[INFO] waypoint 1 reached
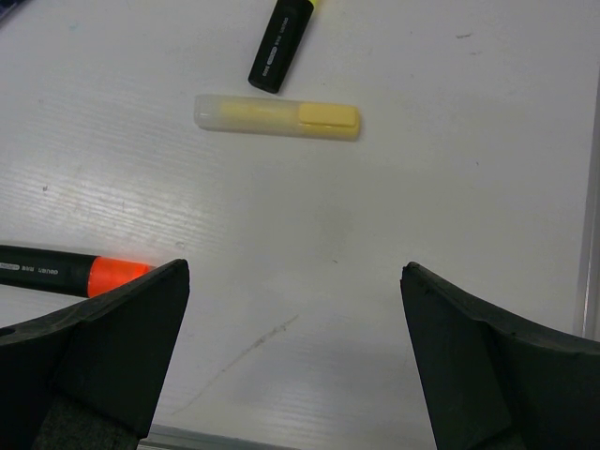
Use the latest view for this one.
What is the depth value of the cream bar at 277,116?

About 26.0 centimeters.

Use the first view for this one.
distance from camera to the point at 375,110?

Depth: 28.1 centimeters.

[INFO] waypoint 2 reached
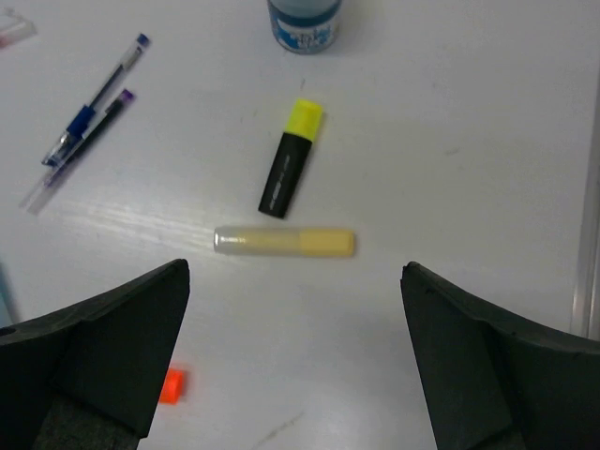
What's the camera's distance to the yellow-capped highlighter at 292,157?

Around 31.6 centimeters.

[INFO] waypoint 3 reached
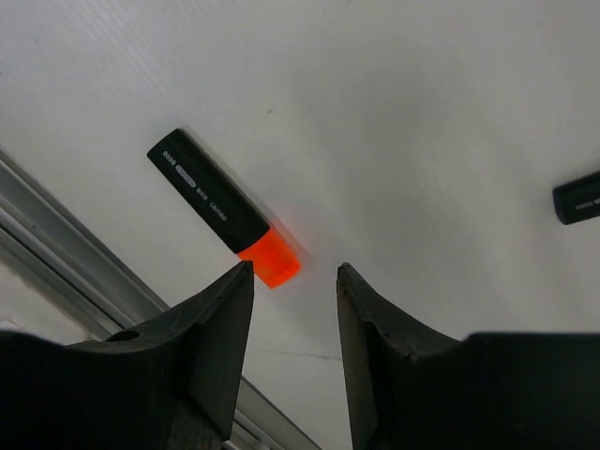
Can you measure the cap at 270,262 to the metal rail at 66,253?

Close to 13.7 centimeters.

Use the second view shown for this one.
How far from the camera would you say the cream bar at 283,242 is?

I'd estimate 30.9 centimeters.

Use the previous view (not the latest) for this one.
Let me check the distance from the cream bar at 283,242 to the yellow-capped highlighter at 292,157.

The distance is about 7.3 centimeters.

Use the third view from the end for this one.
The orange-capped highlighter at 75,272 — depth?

About 23.2 centimeters from the camera.

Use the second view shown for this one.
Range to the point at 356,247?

Looks like 32.0 centimeters.

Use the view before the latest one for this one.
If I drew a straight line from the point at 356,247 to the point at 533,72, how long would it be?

Estimated: 23.4 centimeters.

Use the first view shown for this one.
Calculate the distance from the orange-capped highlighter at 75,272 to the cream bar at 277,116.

I'd say 16.8 centimeters.

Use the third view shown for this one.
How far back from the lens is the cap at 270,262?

About 21.6 centimeters.

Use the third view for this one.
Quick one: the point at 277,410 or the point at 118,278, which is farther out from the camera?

I think the point at 277,410.

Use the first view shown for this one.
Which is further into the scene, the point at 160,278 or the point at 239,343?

The point at 239,343 is the farther one.

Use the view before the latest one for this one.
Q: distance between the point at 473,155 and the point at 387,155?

Approximately 7.8 centimeters.

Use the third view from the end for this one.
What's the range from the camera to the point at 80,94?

I'd say 25.9 centimeters.

